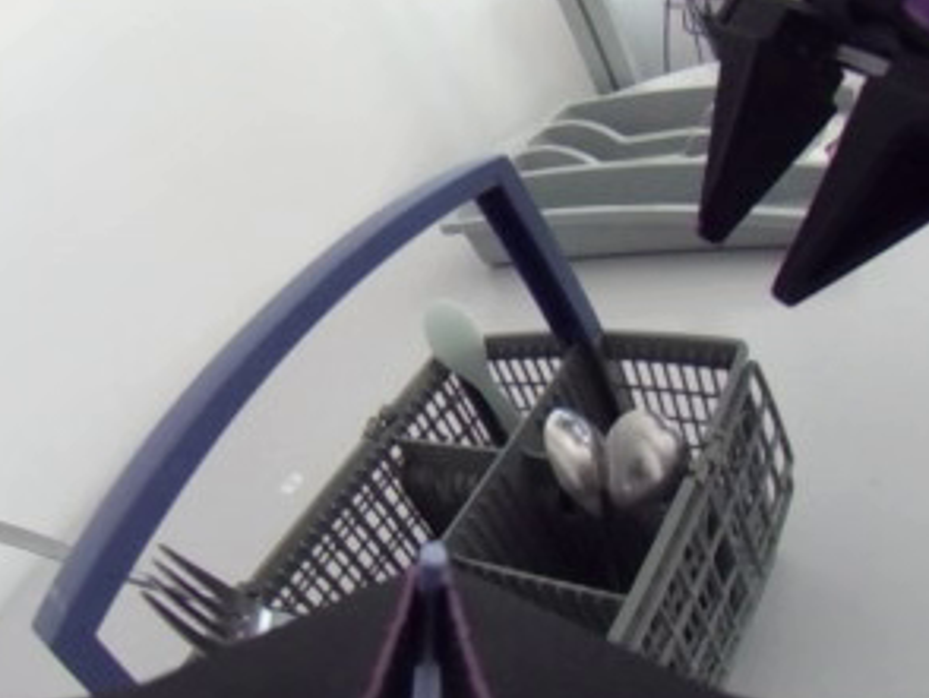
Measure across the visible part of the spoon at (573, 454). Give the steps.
Actual size ≈ 3.2 cm
Opposite edges: (568, 407), (580, 507)
Size in the image = √((580 - 568)² + (507 - 407)²) = 101 px
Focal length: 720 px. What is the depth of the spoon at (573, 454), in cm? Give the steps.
Depth = focal length · actual size / size in the image = 720 · 3.2 / 101 = 22.8 cm
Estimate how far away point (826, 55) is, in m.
0.204
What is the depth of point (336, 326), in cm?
71.7
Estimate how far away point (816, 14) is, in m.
0.180
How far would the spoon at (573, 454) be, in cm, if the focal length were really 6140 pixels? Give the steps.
Depth = focal length · actual size / size in the image = 6140 · 3.2 / 101 = 194.5 cm
